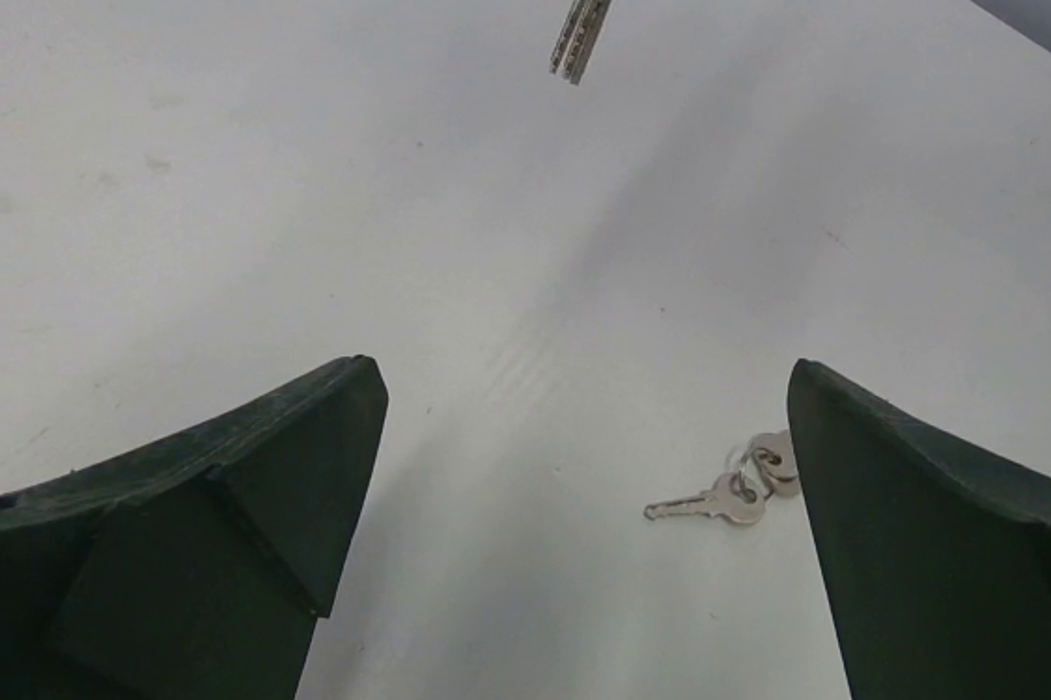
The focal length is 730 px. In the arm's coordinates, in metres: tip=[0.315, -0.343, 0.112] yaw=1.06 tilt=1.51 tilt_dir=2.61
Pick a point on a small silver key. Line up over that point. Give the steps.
Small silver key: pixel (773, 456)
Going straight down, the gripper lands at: (495, 518)
Gap right in the picture ~ 0.099 m
Gap up in the picture ~ 0.032 m
Picture right, in the arm's axes = (cos(yaw), sin(yaw)) = (cos(1.06), sin(1.06)) = (0.489, 0.872)
Picture up, in the arm's axes = (-sin(yaw), cos(yaw)) = (-0.872, 0.489)
Move = gap right * picture right + gap up * picture up = 0.099 * (0.489, 0.872) + 0.032 * (-0.872, 0.489) = (0.021, 0.102) m
Target = tip + move = (0.315, -0.343) + (0.021, 0.102) = (0.336, -0.241) m
Distance to move = sqrt(0.021**2 + 0.102**2) = 0.104 m
Lined up before the move (within 0.02 m)? 0.104 >= 0.02, so no
